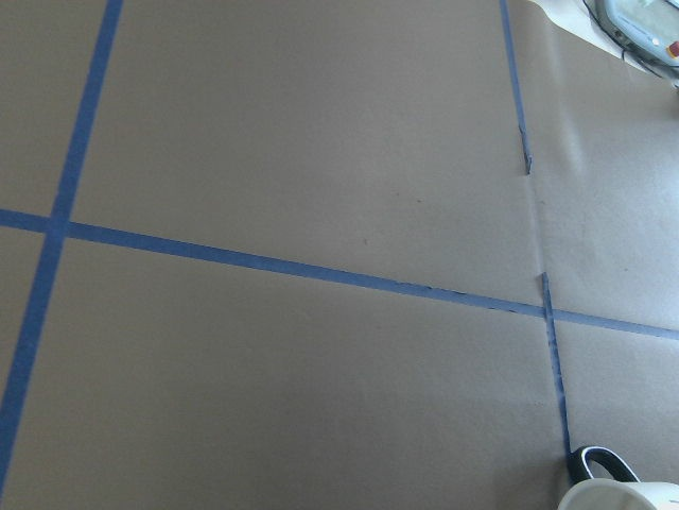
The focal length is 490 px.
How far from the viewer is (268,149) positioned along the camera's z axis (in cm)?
37.3

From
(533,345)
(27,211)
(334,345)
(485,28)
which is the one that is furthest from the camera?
(485,28)

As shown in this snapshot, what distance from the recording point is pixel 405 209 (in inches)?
16.56

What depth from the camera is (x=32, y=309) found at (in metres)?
0.27

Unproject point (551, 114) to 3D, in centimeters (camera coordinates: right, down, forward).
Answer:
(24.8, -16.8, 57.8)

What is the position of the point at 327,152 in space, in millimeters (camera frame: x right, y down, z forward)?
(-10, -85, 399)

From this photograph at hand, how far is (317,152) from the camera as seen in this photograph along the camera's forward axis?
0.40 meters

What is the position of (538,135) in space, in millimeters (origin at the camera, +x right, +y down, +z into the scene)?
(223, -136, 553)

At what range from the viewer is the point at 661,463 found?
48.4cm

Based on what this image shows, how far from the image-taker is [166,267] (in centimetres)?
30.9

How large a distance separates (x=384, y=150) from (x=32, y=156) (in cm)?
26.4

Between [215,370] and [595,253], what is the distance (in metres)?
0.43

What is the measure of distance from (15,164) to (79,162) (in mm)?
33

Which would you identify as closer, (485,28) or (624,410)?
(624,410)

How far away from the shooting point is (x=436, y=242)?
426 millimetres

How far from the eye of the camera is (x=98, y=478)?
0.846ft

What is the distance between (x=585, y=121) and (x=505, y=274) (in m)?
0.29

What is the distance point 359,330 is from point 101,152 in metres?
0.21

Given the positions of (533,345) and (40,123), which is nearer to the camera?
(40,123)

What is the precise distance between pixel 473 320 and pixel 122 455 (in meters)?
0.28

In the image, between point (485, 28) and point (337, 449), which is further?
point (485, 28)

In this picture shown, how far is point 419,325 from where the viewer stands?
0.39 meters

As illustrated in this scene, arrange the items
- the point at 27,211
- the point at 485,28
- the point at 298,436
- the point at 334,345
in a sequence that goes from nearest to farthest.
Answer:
the point at 27,211, the point at 298,436, the point at 334,345, the point at 485,28
